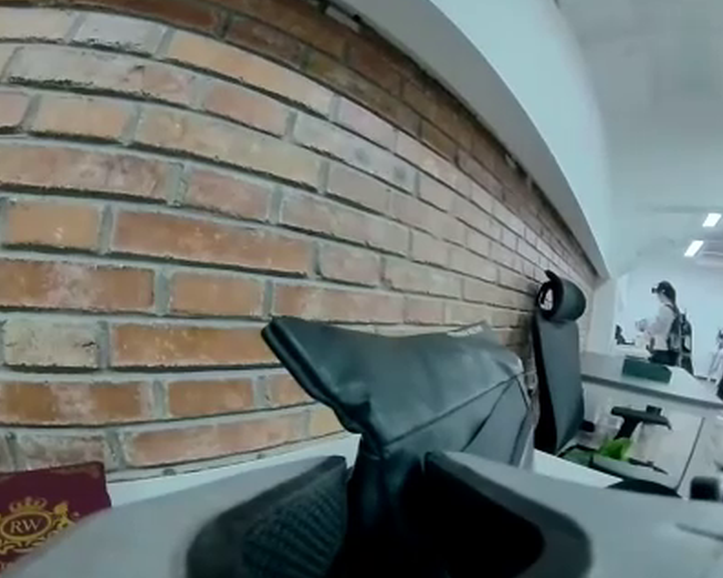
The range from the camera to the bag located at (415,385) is 11.9 cm.
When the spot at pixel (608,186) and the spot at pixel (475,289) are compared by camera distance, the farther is the spot at pixel (608,186).
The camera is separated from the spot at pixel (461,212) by 58.5 cm.
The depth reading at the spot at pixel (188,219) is 28.1 cm.
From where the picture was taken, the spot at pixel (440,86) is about 52.7 cm away.
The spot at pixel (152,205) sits 25.6 cm from the camera.
